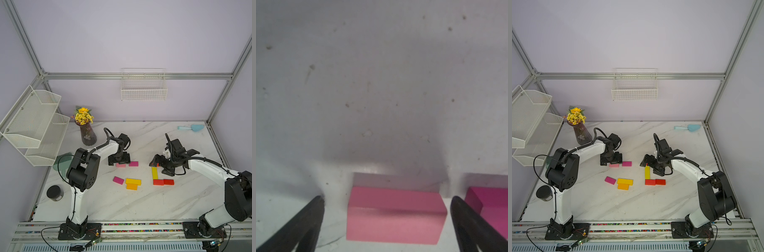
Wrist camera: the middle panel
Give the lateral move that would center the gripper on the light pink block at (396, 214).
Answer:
0.4 cm to the right
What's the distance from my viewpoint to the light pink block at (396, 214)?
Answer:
About 8.3 cm
